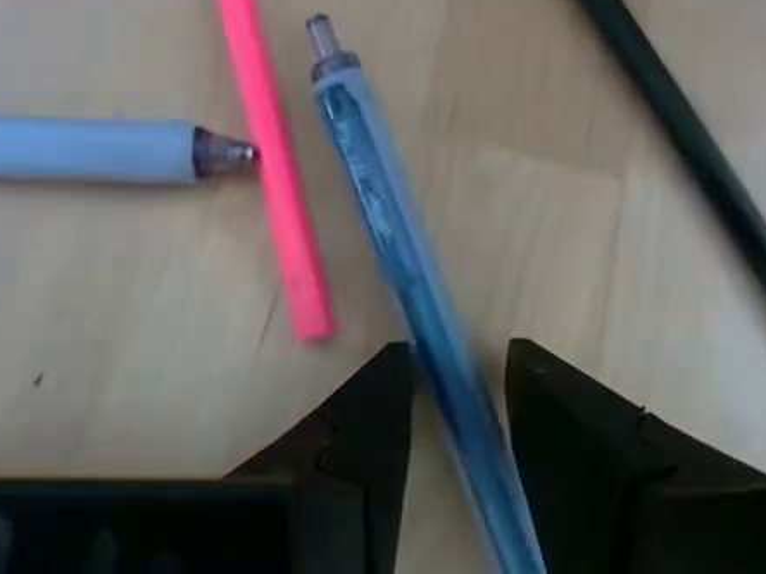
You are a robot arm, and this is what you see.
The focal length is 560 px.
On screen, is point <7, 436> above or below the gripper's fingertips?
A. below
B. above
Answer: A
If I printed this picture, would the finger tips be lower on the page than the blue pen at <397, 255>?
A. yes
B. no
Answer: A
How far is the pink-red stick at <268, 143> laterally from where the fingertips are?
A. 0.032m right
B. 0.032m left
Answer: B
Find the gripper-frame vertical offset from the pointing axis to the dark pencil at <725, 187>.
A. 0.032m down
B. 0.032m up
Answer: B
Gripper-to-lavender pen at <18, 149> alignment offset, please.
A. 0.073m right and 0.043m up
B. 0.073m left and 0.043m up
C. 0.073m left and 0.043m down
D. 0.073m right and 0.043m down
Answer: B
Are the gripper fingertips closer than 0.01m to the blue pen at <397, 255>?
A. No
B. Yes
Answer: A
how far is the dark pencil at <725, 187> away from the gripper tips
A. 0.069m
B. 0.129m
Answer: A
